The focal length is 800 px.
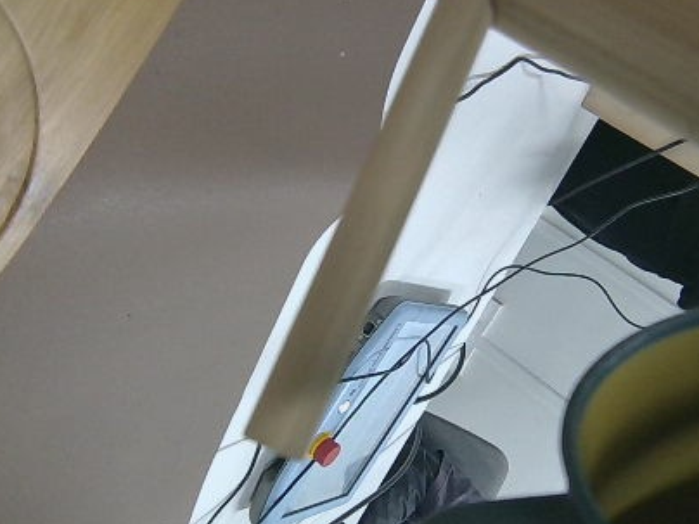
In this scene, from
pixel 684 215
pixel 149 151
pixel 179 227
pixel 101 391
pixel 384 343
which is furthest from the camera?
pixel 684 215

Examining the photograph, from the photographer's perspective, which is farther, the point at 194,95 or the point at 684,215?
the point at 684,215

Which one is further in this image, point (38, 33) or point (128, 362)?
point (128, 362)

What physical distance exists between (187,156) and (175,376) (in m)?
0.129

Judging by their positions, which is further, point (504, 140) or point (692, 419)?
point (504, 140)

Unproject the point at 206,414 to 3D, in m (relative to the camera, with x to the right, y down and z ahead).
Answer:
(-0.077, 0.083, 0.435)

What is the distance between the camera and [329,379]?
0.106 metres

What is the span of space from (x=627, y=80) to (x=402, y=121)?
0.033 m

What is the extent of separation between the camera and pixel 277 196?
0.365 m

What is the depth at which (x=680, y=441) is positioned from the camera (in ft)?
0.431

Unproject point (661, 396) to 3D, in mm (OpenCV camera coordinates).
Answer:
(50, 22, 127)

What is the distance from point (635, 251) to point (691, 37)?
1244 millimetres

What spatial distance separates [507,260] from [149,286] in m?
0.807

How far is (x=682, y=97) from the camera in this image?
0.362 feet

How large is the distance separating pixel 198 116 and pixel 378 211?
0.198 m

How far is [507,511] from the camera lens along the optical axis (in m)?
0.111

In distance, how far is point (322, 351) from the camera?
0.106 metres

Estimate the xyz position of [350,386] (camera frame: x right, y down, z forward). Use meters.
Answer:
(0.001, 0.125, 0.800)

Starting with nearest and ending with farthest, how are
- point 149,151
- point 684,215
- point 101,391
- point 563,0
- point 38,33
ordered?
point 563,0 < point 38,33 < point 149,151 < point 101,391 < point 684,215

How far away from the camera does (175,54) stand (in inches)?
10.67

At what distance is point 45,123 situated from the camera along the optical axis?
236 millimetres

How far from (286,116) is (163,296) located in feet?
0.300

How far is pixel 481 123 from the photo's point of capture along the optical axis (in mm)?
752
